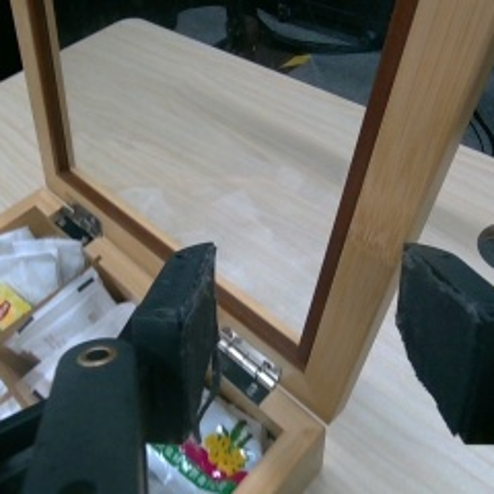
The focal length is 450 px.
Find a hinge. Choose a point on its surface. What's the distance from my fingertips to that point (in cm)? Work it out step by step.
Where the fingertips would meet: at (304, 272), depth ≈ 11.2 cm
Hinge: at (250, 371), depth ≈ 20.1 cm
Forward = object depth − fingertip depth = 20.1 − 11.2 = 8.9 cm
Right of the fingertips ≈ -1.7 cm
Down from the fingertips ≈ 5.0 cm
Straight-line distance = √(forward² + right² + down²) = √(8.9² + (-1.7)² + 5.0²) = 10.3 cm
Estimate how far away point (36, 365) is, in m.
0.230
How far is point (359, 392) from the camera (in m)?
0.266
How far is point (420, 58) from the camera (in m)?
0.104
